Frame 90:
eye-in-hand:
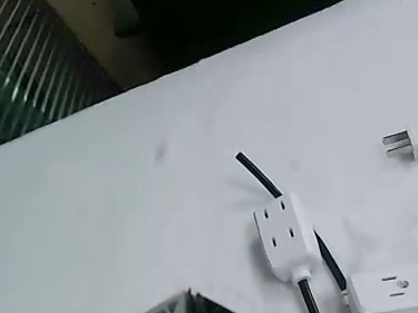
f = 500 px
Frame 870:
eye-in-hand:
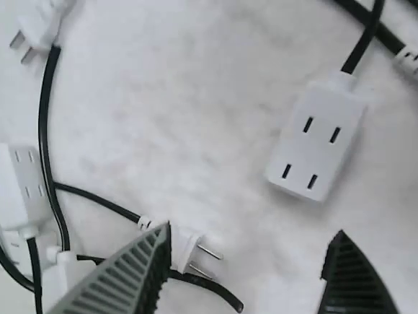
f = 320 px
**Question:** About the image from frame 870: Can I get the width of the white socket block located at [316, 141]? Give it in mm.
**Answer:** 29 millimetres

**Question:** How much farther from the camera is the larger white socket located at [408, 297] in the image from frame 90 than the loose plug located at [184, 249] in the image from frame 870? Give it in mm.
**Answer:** 56 millimetres

